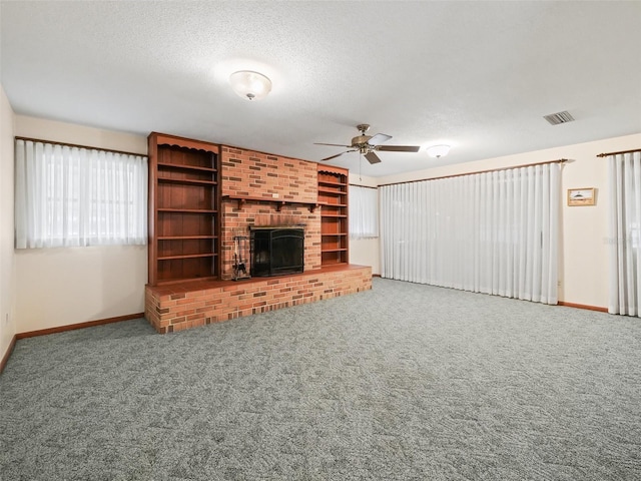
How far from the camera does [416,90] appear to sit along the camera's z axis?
2.85 metres

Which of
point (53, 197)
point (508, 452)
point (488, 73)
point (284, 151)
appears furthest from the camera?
point (284, 151)

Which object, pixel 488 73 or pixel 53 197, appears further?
pixel 53 197

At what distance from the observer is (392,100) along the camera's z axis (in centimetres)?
306

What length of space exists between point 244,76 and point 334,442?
8.73 feet

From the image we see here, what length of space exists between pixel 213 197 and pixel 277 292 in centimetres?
181

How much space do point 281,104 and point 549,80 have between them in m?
2.48

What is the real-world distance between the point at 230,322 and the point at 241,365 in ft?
4.46

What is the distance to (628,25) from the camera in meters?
1.93

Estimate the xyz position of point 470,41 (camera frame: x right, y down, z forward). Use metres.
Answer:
(1.05, -1.39, 2.09)

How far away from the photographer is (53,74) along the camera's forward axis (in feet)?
8.36

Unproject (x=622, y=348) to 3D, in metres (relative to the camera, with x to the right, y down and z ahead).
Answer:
(3.11, 1.11, 3.08)

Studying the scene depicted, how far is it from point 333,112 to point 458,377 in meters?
2.87

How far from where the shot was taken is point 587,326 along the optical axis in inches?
148

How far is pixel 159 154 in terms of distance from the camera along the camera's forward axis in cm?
432

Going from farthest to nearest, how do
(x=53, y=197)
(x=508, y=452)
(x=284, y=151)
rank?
(x=284, y=151) > (x=53, y=197) > (x=508, y=452)

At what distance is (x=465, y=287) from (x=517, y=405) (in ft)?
13.5

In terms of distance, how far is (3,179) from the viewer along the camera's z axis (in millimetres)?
2846

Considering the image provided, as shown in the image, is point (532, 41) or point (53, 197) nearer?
point (532, 41)

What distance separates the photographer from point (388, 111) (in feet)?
10.9

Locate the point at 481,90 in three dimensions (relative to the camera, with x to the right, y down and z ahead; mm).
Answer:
(1529, -1424, 2848)

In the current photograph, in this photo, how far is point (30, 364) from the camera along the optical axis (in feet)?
8.97

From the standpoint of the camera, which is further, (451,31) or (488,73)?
(488,73)
